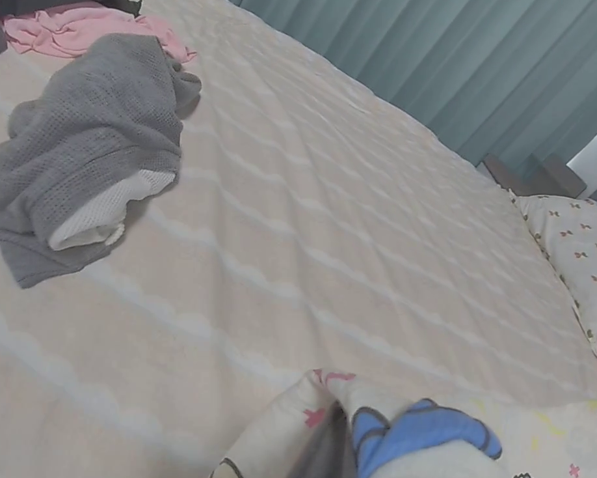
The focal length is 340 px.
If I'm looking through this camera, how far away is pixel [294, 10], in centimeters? 119.7 cm.
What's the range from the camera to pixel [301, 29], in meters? 1.244 m.
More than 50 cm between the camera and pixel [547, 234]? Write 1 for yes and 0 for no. 1
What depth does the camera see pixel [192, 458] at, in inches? 7.1 in.
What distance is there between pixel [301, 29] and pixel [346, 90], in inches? 22.9 in.
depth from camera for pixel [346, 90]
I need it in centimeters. 88.6 cm.
